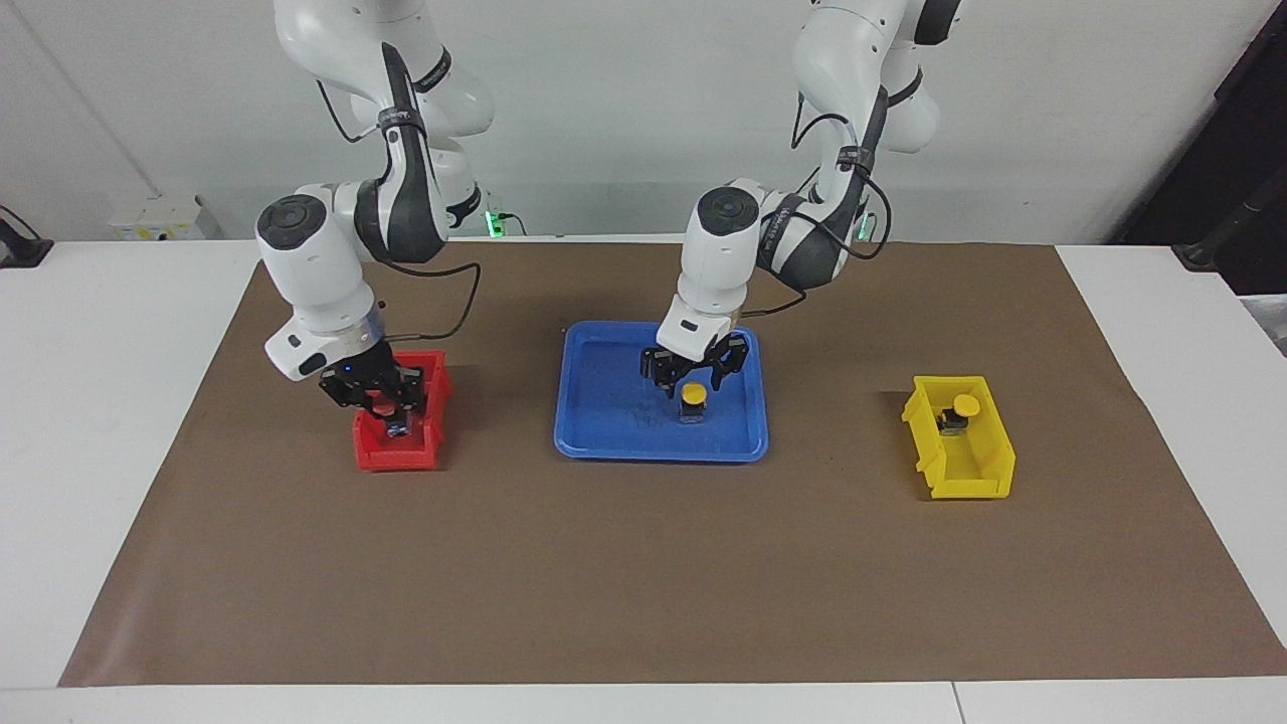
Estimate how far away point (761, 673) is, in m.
0.790
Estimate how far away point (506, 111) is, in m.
1.687
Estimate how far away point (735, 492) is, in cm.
93.9
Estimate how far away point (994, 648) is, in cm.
81.3
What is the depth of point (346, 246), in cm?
66.6
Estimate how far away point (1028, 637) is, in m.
0.824
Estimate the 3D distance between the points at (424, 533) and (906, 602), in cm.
68.2
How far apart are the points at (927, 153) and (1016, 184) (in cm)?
34.5
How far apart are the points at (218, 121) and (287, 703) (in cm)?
157.7
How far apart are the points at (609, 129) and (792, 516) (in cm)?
124.9
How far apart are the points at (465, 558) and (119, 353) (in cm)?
73.5
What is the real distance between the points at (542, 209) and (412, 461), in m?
1.209
